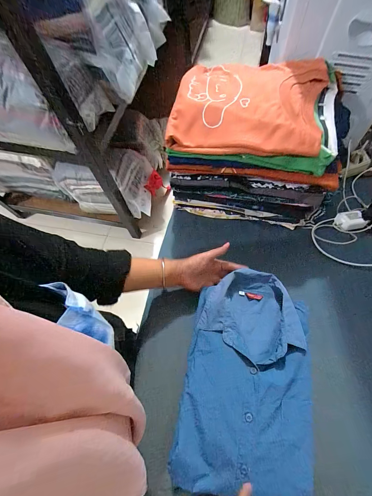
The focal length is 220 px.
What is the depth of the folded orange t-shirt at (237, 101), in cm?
44.4
